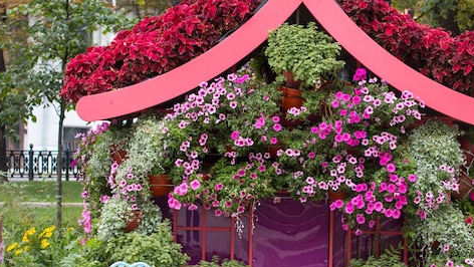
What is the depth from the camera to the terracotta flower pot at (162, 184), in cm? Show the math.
Edges: (149, 185), (172, 185)
True span across the line of sight ≈ 18.0 cm
Span in the image = 172 - 149 = 23 px
Focal length ≈ 850 px
Depth = focal length × true span / span in the image = 850 × 18.0 / 23 = 665.2 cm
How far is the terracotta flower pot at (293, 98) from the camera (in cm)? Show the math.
Edges: (285, 86), (285, 111)
True span across the line of sight ≈ 19.2 cm
Span in the image = 111 - 86 = 25 px
Depth = focal length × true span / span in the image = 850 × 19.2 / 25 = 652.8 cm
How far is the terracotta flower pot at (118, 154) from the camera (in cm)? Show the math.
Edges: (118, 147), (118, 164)
True span across the line of sight ≈ 13.9 cm
Span in the image = 164 - 147 = 17 px
Depth = focal length × true span / span in the image = 850 × 13.9 / 17 = 695.0 cm
